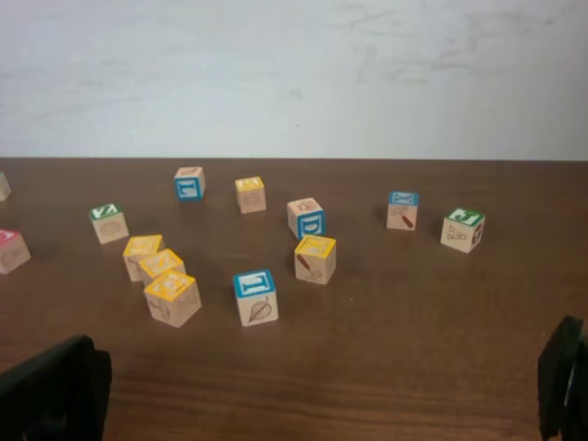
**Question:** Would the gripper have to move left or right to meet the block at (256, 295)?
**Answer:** Left

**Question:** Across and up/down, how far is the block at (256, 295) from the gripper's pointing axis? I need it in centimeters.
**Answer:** 3.7 centimeters left, 12.5 centimeters down

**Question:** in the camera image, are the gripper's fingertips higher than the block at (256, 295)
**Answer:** No

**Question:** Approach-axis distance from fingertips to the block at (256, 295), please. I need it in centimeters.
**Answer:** Approx. 19.5 centimeters

